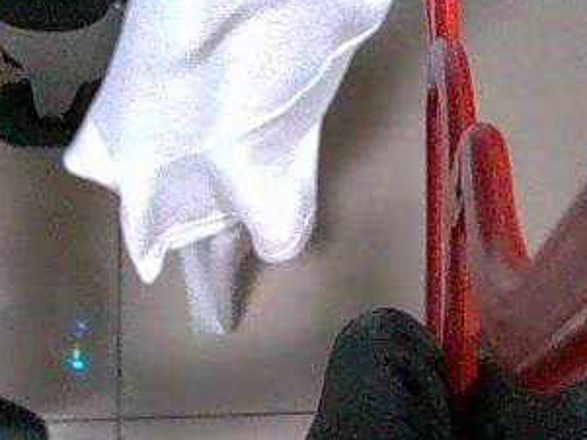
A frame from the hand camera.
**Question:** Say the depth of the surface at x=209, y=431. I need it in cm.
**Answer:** 72.4 centimeters.

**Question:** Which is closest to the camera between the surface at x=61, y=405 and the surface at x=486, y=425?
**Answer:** The surface at x=486, y=425.

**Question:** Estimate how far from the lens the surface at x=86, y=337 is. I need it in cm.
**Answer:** 72.1 centimeters.

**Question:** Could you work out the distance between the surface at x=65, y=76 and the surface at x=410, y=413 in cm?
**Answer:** 54.9 centimeters.

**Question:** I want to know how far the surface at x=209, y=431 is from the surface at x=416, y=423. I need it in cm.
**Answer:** 68.8 centimeters.

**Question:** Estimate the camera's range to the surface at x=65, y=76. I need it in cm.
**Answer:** 57.7 centimeters.

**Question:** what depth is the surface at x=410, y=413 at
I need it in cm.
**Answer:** 6.6 centimeters.

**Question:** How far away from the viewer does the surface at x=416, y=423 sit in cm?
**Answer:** 6.6 centimeters.

